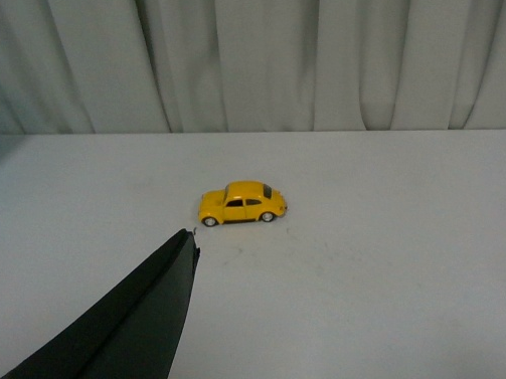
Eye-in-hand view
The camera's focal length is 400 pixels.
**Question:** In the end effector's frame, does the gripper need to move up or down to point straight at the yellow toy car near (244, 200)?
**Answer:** It's down in the gripper's frame.

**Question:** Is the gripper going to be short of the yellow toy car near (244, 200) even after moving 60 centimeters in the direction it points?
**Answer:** no

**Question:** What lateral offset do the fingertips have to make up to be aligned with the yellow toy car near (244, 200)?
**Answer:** 7.9 centimeters to the left or so.

